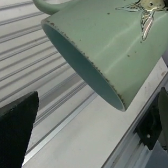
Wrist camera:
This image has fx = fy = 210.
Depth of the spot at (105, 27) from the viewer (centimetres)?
It's roughly 14.8 centimetres from the lens.
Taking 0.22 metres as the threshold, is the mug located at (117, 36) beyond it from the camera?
nope
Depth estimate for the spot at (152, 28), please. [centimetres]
15.7 centimetres or so.
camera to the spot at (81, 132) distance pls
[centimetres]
It's 40.9 centimetres away.
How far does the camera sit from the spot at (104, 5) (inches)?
I'd say 6.2 inches.
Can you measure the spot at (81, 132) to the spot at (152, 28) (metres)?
0.291 metres
